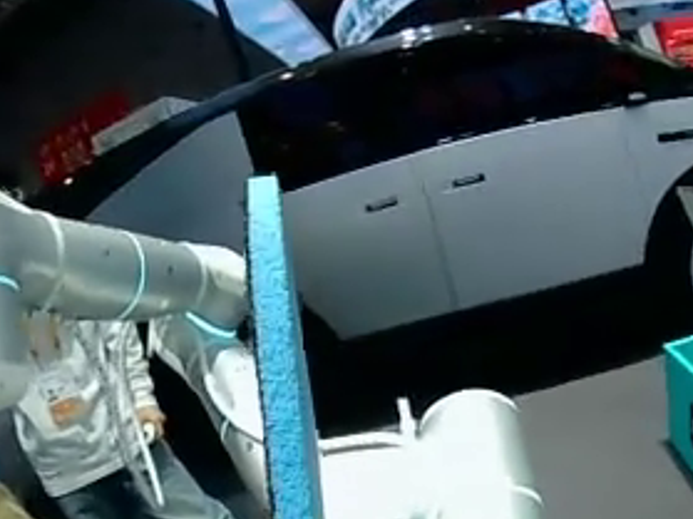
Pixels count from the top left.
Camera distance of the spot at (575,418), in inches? About 29.1 inches.
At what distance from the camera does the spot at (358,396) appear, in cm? About 273.3 centimeters.
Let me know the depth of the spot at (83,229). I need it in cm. About 45.6 centimeters.
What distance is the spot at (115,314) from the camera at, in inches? About 19.9 inches.
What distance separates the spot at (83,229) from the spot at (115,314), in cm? About 10.0 centimeters.
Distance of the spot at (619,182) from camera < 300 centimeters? Yes.
